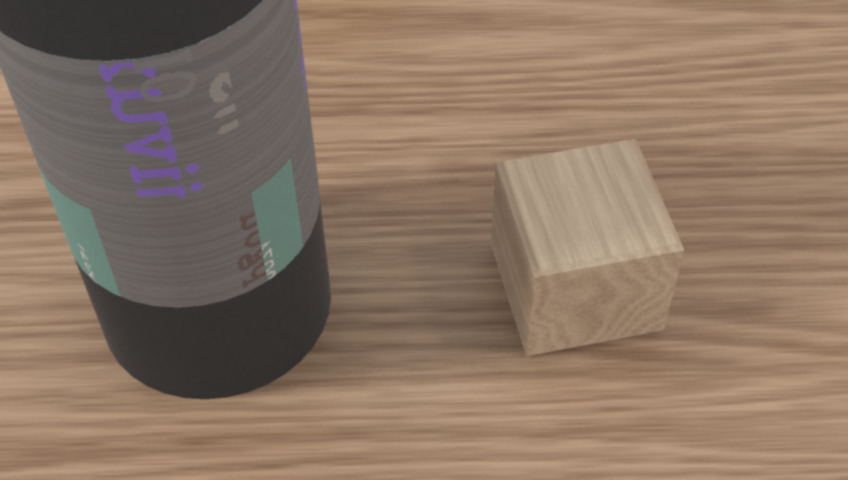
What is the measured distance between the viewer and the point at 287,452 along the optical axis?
29.8 cm

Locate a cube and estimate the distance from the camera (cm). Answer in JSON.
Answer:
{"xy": [583, 246], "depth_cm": 28.9}

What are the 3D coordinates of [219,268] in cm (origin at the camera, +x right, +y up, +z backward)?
(-4.4, -0.6, -26.7)

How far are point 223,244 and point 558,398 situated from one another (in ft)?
0.31

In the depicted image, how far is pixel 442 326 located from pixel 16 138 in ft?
0.46

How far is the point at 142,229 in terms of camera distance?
254 mm

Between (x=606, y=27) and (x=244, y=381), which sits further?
(x=606, y=27)

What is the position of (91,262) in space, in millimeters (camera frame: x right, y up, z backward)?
(-73, -5, -273)

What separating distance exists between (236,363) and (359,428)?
0.111ft

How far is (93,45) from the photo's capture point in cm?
21.4

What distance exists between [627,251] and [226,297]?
0.304 ft

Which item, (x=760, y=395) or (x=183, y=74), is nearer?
(x=183, y=74)

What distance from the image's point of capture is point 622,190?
0.983ft

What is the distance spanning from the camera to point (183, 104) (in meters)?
0.23

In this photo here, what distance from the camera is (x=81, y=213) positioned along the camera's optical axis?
10.10 inches

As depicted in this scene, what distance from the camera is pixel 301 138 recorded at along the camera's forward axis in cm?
26.5

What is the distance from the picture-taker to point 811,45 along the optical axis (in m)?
0.38

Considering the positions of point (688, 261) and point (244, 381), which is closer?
point (244, 381)
